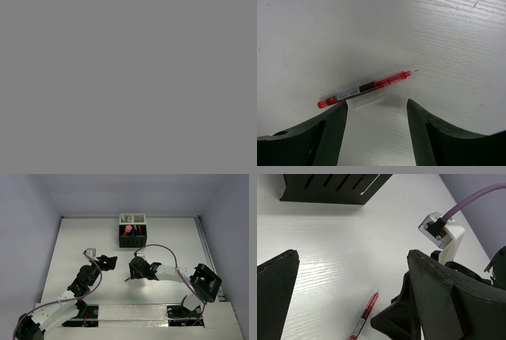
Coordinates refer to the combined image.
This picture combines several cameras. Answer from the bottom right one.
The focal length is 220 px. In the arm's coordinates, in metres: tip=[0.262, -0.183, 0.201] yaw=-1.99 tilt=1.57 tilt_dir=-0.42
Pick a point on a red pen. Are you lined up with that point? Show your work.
Red pen: at (360, 325)
Going straight down, the gripper lands at: (280, 322)
Gap right in the picture ≈ 0.118 m
Gap up in the picture ≈ 0.011 m
Picture right, in the arm's axes = (cos(yaw), sin(yaw)) = (cos(-1.99), sin(-1.99)) = (-0.407, -0.913)
Picture up, in the arm's axes = (-sin(yaw), cos(yaw)) = (0.913, -0.407)
Move = gap right * picture right + gap up * picture up = 0.118 * (-0.407, -0.913) + 0.011 * (0.913, -0.407) = (-0.038, -0.112) m
Target = tip + move = (0.262, -0.183) + (-0.038, -0.112) = (0.224, -0.295) m
Distance to move = sqrt((-0.038)^2 + (-0.112)^2) = 0.118 m
Lined up (within 0.02 m)? 0.118 >= 0.02, so no
